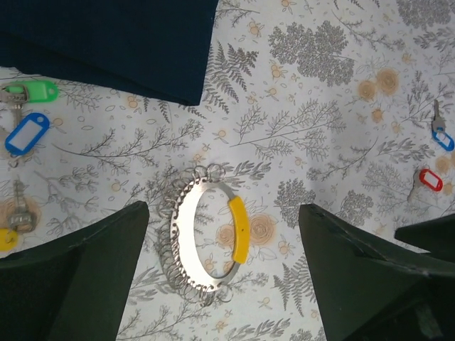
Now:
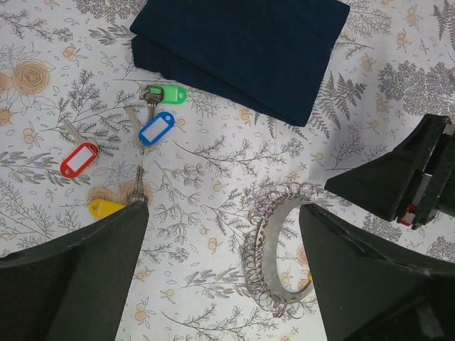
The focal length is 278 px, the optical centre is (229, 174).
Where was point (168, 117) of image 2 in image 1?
[40, 118]
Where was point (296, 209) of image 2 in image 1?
[208, 194]
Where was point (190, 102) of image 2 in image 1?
[65, 97]
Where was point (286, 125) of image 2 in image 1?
[180, 106]
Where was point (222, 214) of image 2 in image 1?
hidden
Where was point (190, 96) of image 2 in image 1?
[62, 91]
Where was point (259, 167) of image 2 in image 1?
[159, 156]
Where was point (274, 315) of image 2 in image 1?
[202, 305]
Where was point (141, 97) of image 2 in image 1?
[0, 100]
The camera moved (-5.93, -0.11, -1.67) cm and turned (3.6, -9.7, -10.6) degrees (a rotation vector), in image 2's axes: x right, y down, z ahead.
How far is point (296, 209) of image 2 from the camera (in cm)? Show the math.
Match in image 1: (208, 194)
Lens distortion: small
Corrected for the turn = (208, 194) rotated by (-3.6, 9.7, 10.6) degrees = (250, 212)
Disparity in x = 250 - 296 = -46 px
Pixels from centre = 250 - 229 = 21 px
Depth = (focal length × move right - pixels from centre × move ahead) / disparity = (278 × (-5.93) - 21 × (-1.67)) / (-46) = (-1648.54 - (-35.07)) / (-46) = -1613.47 / (-46) = 35.1 cm
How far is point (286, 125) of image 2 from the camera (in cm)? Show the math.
Match in image 1: (180, 106)
Lens distortion: small
Corrected for the turn = (180, 106) rotated by (-3.6, 9.7, 10.6) degrees = (239, 122)
Disparity in x = 239 - 286 = -47 px
Pixels from centre = 239 - 229 = 10 px
Depth = (focal length × move right - pixels from centre × move ahead) / disparity = (278 × (-5.93) - 10 × (-1.67)) / (-47) = (-1648.54 - (-16.7)) / (-47) = -1631.84 / (-47) = 34.7 cm
